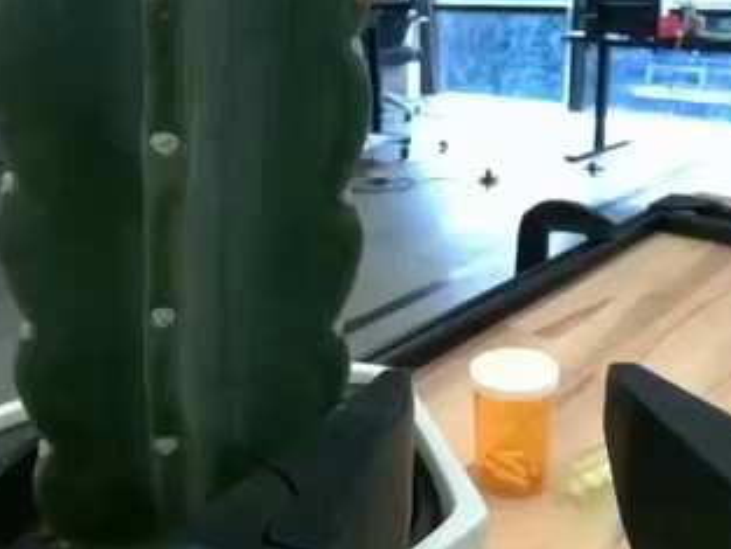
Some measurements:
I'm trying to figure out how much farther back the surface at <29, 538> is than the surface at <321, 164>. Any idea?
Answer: 5.4 centimetres
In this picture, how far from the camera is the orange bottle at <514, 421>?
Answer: 37.2 centimetres
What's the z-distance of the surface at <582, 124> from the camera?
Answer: 479.8 centimetres
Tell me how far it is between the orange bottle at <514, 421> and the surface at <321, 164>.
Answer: 25.7 centimetres
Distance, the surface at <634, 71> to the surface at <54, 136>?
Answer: 492.7 centimetres
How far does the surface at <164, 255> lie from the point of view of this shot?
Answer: 13.3 centimetres
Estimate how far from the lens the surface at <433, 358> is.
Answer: 53.3 centimetres
